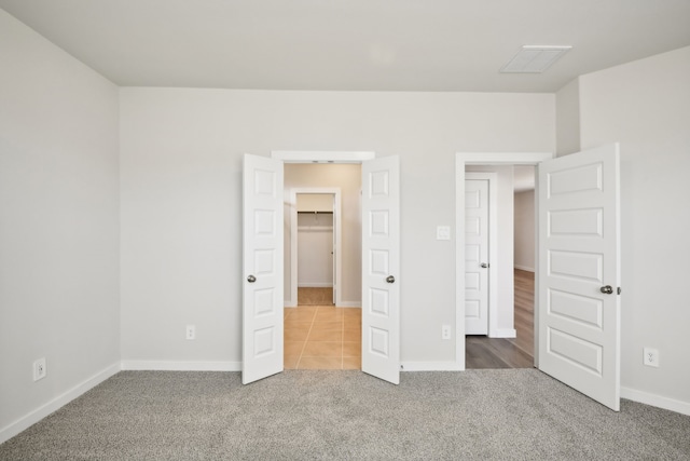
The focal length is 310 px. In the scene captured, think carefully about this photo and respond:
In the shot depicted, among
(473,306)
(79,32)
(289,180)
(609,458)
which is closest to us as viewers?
(609,458)

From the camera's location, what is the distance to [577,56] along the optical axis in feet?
8.03

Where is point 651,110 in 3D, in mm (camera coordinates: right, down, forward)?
(2504, -977, 2500)

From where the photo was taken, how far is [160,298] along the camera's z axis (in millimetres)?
3018

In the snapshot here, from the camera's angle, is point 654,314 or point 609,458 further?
point 654,314

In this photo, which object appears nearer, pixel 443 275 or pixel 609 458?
pixel 609 458

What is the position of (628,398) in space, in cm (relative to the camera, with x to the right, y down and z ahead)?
(232, 138, 252)

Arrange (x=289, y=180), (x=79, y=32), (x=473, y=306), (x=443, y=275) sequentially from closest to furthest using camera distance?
(x=79, y=32) < (x=443, y=275) < (x=473, y=306) < (x=289, y=180)

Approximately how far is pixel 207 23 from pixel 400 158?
75.5 inches

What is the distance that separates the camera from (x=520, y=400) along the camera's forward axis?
2471 mm

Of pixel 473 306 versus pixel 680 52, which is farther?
pixel 473 306

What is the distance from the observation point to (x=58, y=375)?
237cm

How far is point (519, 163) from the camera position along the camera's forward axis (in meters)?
3.11

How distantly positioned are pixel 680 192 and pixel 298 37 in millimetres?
3160

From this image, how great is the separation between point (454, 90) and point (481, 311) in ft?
9.12

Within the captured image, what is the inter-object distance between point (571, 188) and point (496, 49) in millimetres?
1336

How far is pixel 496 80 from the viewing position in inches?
111

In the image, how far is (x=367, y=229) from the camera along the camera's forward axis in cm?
296

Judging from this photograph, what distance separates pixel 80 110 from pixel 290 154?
1758 millimetres

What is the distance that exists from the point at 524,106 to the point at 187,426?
401cm

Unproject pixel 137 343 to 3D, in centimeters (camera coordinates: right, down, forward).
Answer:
(-204, 111, 301)

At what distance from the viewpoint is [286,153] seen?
3.03 meters

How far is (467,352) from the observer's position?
11.5 ft
